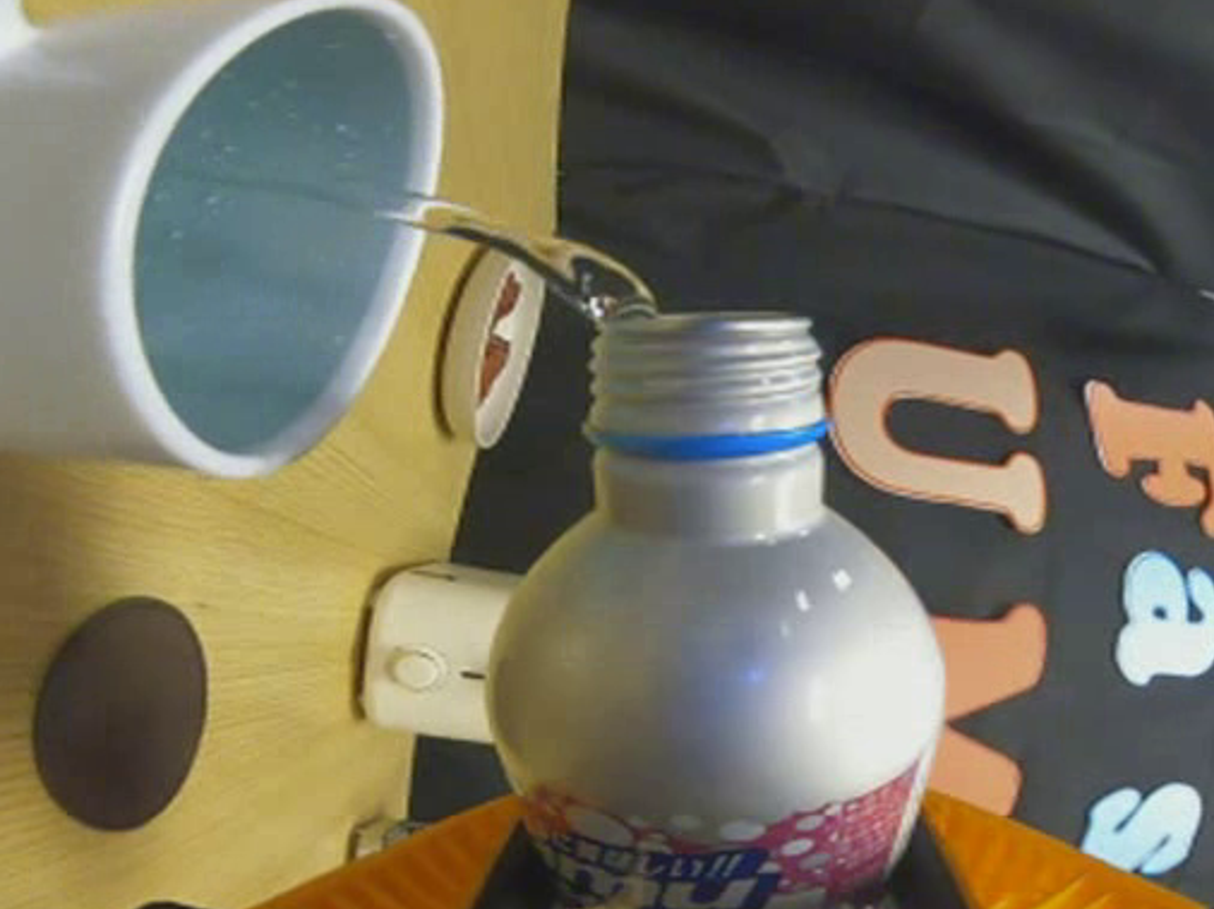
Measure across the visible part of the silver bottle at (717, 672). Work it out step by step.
Actual size ≈ 6.0 cm
Edge pixels: (493, 672), (941, 672)
Size in pixels = 941 - 493 = 448 px
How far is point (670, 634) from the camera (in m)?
0.09
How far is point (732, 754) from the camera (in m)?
0.09
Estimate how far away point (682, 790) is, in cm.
8.9
